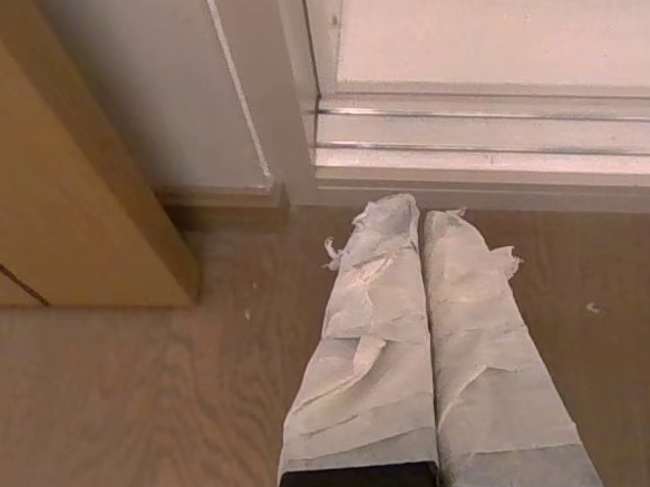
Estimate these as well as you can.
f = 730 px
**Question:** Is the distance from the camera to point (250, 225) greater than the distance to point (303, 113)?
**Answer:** Yes.

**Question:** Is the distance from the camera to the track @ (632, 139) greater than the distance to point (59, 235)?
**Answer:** Yes.

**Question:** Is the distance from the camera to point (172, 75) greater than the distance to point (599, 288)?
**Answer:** No.

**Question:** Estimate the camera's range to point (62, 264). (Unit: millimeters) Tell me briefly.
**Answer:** Depth: 658 mm.

